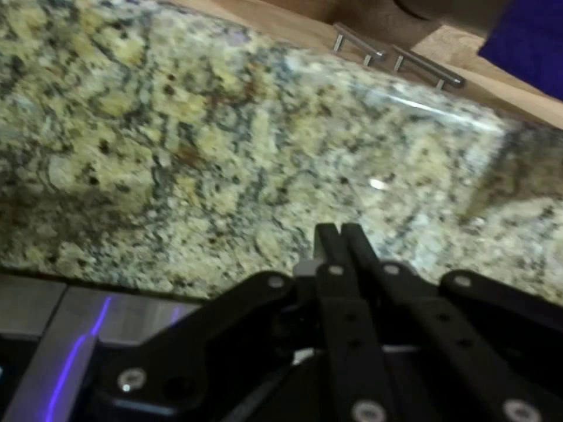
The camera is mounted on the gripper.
**Question:** distance pixel <495, 209> and pixel <160, 381>
[mm] Number only.
**Answer:** 311

**Question:** Let me know the depth of pixel <398, 110>. [mm] Number only.
**Answer:** 279

**Question:** what is distance between pixel <292, 390> and pixel <446, 196>
[mm] Number only.
**Answer:** 265

**Question:** How much farther from the viewer is pixel <96, 294> than pixel <160, 381> in mm? Number only.
**Answer:** 200

**Question:** Estimate the distance from the camera to pixel <446, 196>. [mm] Number only.
**Answer:** 319

**Question:** Measure the straight-line distance from pixel <304, 194> to pixel <96, 294>. [mm] Number only.
**Answer:** 156

